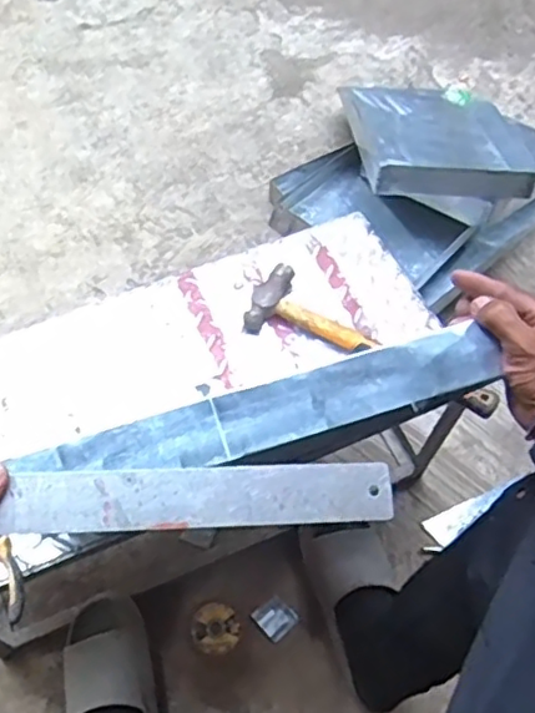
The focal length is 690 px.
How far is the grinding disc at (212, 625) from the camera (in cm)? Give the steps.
Opposite edges: (215, 601), (215, 656)
True size ~ 7.7 cm
Size in pixels = 656 - 601 = 55 px
Distance from the camera = focal length * true size / size in pixels = 690 * 7.7 / 55 = 96.6 cm
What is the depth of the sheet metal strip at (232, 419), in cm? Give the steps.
Opposite edges: (14, 470), (481, 328)
True size ~ 37.5 cm
Size in pixels = sqrt((481 - 14)**2 + (470 - 328)**2) = 488 px
Distance from the camera = focal length * true size / size in pixels = 690 * 37.5 / 488 = 53.0 cm
